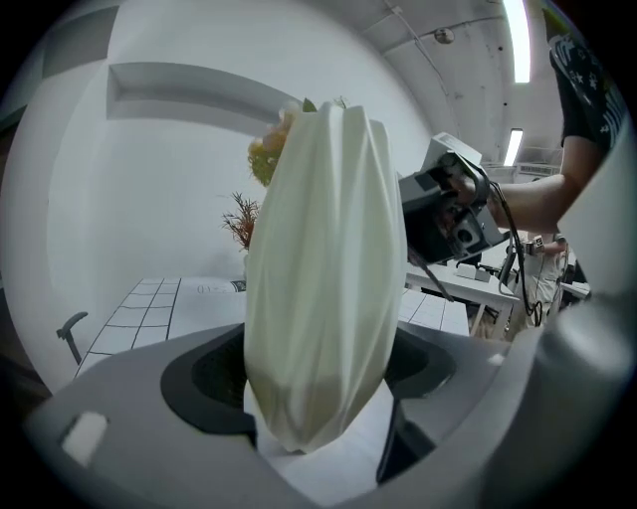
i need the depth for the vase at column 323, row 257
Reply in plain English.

The vase at column 323, row 257 sits about 6.5 centimetres away.

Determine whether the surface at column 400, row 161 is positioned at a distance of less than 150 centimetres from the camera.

yes

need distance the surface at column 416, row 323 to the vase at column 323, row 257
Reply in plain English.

Roughly 31.3 centimetres in a straight line.

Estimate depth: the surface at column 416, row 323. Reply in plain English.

25.4 centimetres.

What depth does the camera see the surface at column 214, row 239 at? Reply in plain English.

50.5 centimetres from the camera.

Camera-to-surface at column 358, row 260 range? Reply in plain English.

The camera is 6.8 centimetres from the surface at column 358, row 260.

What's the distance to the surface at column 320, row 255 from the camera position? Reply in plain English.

6.5 centimetres from the camera.

